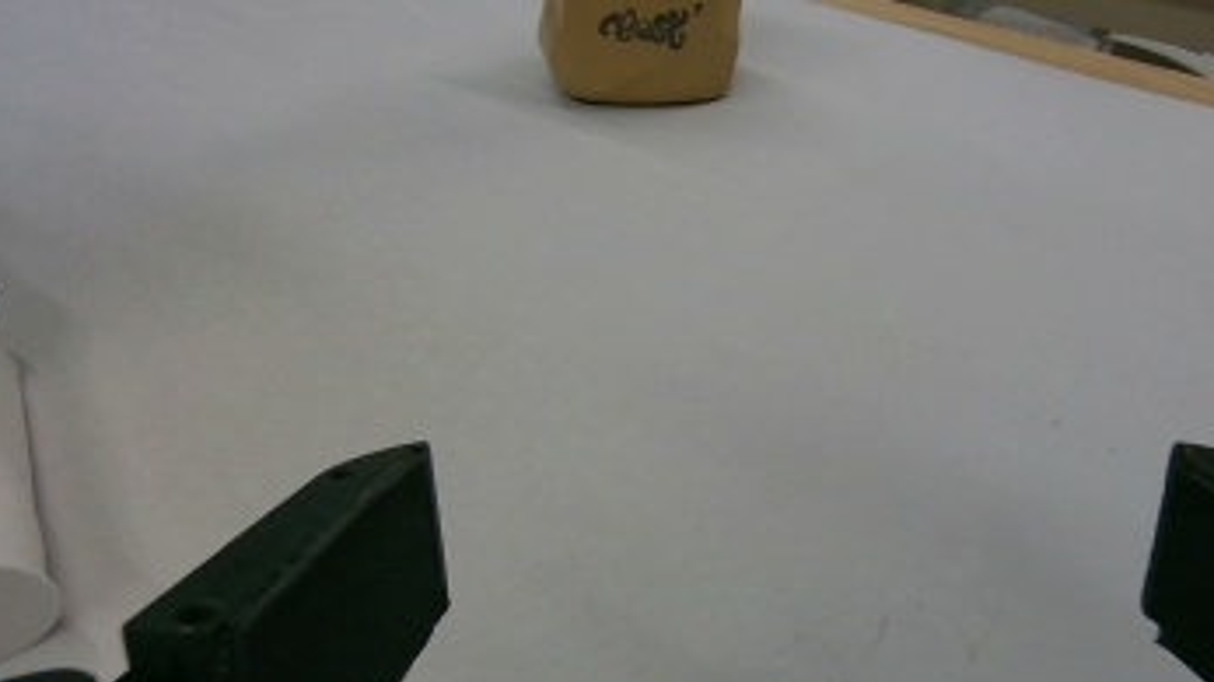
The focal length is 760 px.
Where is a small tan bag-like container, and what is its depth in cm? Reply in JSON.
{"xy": [634, 50], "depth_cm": 28.6}
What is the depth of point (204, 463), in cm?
17.4
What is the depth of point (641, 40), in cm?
28.4
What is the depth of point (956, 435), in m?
0.19
